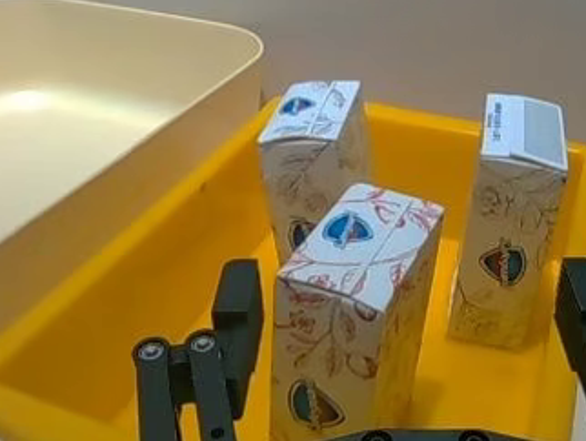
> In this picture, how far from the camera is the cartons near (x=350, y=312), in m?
0.210 meters
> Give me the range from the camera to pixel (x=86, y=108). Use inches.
21.5 inches
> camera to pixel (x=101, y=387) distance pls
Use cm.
29.1 centimeters
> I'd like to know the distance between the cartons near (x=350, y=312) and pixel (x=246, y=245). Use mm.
181 millimeters
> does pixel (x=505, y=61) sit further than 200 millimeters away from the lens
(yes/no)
yes
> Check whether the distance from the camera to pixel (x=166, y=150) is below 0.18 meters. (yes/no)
no
